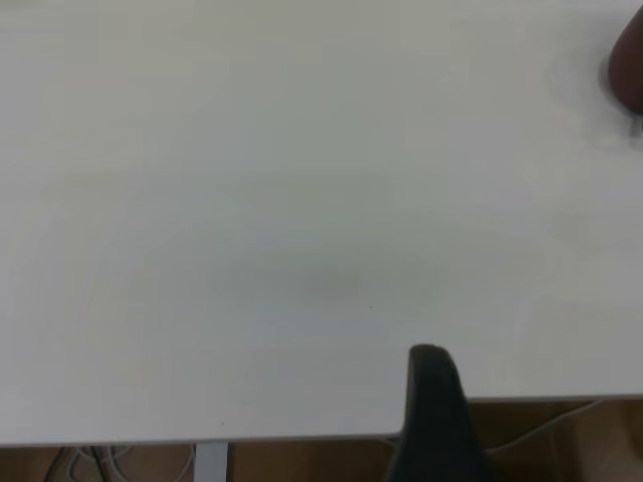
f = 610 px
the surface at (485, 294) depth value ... 49.5 centimeters
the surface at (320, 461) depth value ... 114.9 centimeters
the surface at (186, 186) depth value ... 53.7 centimeters
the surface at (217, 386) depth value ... 46.8 centimeters
